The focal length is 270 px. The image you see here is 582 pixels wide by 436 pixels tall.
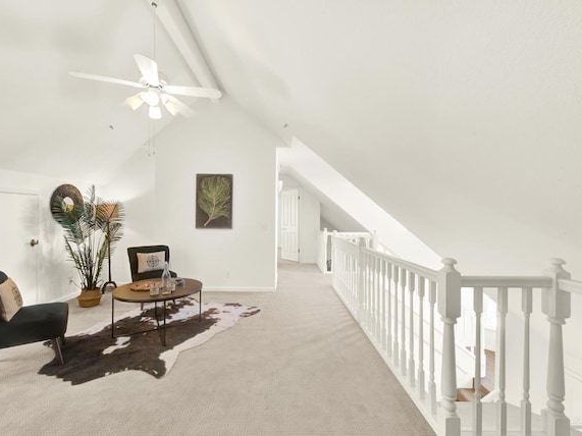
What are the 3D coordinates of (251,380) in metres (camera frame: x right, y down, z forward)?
(-0.31, 1.23, 2.02)

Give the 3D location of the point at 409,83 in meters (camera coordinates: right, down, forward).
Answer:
(0.60, -0.69, 1.41)

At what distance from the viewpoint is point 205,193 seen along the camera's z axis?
4401 mm

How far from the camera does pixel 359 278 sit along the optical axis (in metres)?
3.09

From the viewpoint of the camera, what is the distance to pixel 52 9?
202 centimetres

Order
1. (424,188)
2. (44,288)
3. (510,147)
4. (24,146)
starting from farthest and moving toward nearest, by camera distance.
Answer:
(44,288)
(24,146)
(424,188)
(510,147)

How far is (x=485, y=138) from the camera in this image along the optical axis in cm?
131

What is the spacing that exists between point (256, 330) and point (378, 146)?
2.23 meters

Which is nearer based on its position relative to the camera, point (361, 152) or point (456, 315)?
point (456, 315)

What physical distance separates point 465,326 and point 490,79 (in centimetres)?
420

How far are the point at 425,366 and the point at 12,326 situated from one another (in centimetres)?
439

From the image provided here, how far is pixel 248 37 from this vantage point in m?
2.19

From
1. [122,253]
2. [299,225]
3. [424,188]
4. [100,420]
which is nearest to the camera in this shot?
[100,420]

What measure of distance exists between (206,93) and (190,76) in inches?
74.7

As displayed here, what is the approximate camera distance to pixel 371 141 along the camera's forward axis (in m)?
2.21

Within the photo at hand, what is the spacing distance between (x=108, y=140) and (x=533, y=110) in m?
4.59

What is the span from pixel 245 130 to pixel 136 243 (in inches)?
106

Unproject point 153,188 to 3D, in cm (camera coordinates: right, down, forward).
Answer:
(-237, -50, 451)

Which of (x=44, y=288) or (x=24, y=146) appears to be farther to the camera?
(x=44, y=288)

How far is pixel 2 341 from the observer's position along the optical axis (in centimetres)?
194

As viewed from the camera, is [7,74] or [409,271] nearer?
[409,271]

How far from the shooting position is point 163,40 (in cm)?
291

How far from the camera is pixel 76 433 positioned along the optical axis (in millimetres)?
1485
